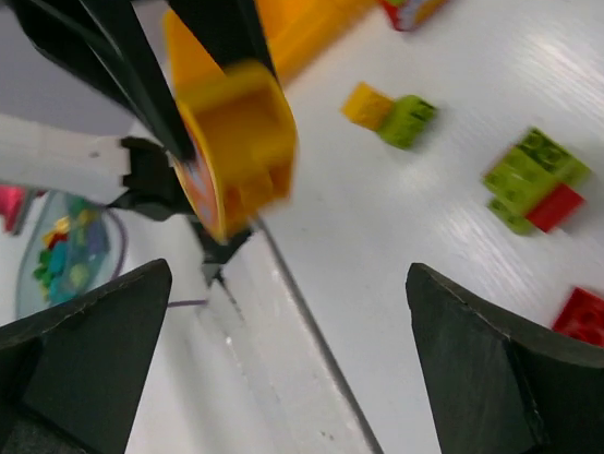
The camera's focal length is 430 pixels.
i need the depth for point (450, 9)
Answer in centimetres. 37.2
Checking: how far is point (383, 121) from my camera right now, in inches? 14.7
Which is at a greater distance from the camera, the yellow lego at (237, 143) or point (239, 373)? point (239, 373)
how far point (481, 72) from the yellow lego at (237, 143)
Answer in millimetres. 293
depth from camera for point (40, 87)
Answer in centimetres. 68.0
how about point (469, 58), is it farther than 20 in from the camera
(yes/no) No
